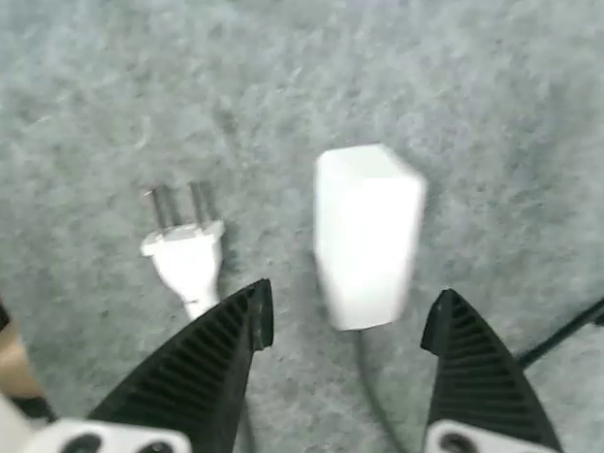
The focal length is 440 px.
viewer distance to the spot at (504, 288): 16.1 cm
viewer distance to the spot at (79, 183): 14.1 cm
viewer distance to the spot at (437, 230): 15.1 cm
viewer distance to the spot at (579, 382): 18.3 cm
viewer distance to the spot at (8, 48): 12.4 cm
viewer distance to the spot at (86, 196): 14.2 cm
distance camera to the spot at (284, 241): 15.0 cm
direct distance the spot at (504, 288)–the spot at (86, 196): 14.9 cm
